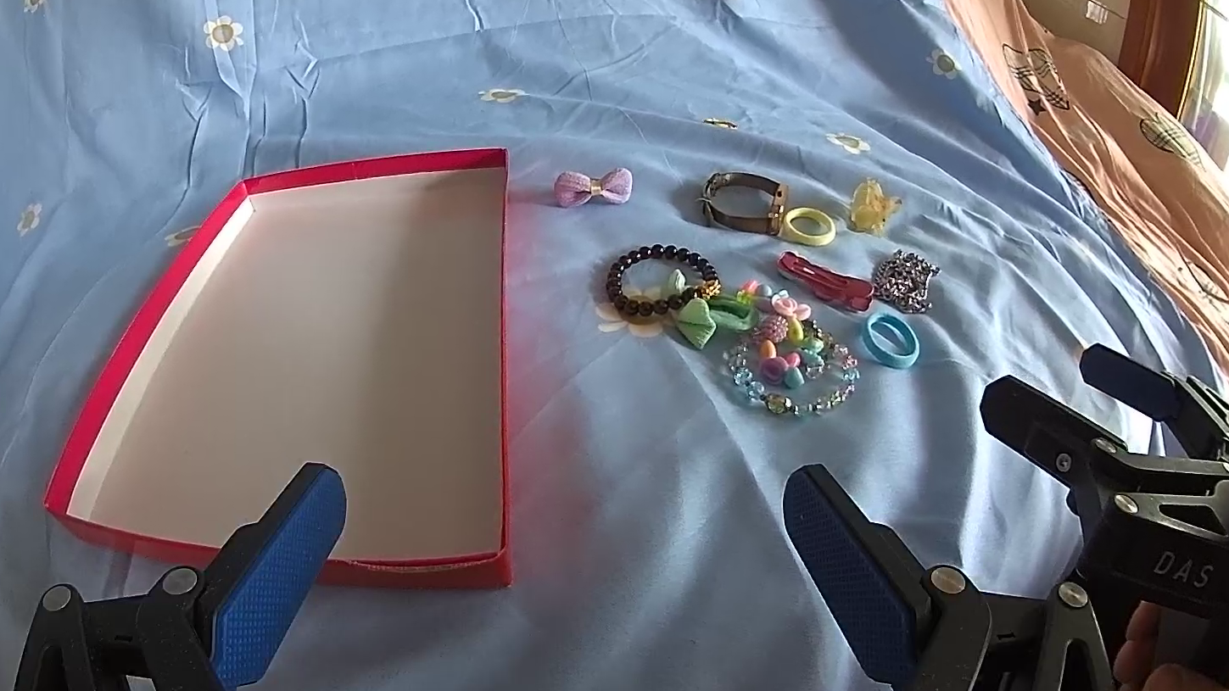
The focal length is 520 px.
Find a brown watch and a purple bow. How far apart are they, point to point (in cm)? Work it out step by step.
Brown watch: at (770, 222), depth ≈ 30.8 cm
Purple bow: at (578, 188), depth ≈ 32.0 cm
Gap in the image plane ≈ 12.3 cm
Depth gap = 32.0 - 30.8 = 1.2 cm
Total distance = sqrt(gap in the image plane^2 + depth gap^2) = sqrt(12.3^2 + 1.2^2) = 12.4 cm
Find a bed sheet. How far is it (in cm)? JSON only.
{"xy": [172, 31], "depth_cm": 38.2}
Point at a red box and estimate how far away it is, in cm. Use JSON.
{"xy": [327, 322], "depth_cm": 25.8}
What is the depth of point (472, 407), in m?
0.22
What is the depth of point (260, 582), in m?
0.07
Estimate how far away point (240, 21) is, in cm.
41.8
